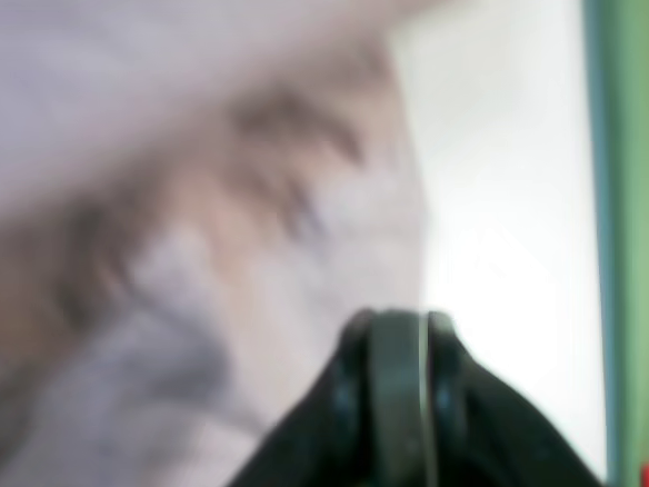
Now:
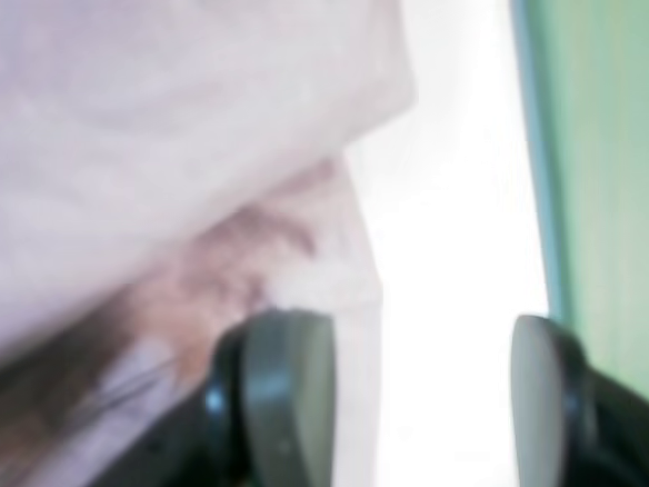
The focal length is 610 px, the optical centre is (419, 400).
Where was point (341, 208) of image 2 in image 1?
[390, 118]
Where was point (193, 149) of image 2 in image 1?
[245, 38]
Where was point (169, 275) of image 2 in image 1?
[209, 164]
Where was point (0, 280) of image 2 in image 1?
[33, 146]
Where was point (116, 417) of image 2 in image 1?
[139, 307]
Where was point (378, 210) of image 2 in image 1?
[429, 128]
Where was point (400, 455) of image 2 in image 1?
hidden
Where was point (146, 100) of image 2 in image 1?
out of view
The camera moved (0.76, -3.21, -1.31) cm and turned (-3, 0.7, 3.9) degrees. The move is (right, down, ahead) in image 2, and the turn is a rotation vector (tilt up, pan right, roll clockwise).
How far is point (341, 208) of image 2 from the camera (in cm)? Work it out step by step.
In image 1: (390, 118)
Lens distortion: small
Without the rotation = (390, 118) rotated by (3, -0.7, -3.9) degrees = (361, 81)
Shift in y = 81 - 208 = -127 px
Pixels from centre = 81 - 400 = -319 px
Depth = (focal length · move down - pixels from centre · move ahead) / shift = (610 · (-3.21) - (-319) · (-1.31)) / (-127) = (-1958.1 - 417.89) / (-127) = -2375.99 / (-127) = 18.7 cm
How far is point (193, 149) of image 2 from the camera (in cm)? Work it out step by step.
In image 1: (245, 38)
Lens distortion: small
Without the rotation = (245, 38) rotated by (3, -0.7, -3.9) degrees = (205, 5)
Shift in y = 5 - 149 = -144 px
Pixels from centre = 5 - 400 = -395 px
Depth = (focal length · move down - pixels from centre · move ahead) / shift = (610 · (-3.21) - (-395) · (-1.31)) / (-144) = (-1958.1 - 517.45) / (-144) = -2475.55 / (-144) = 17.2 cm
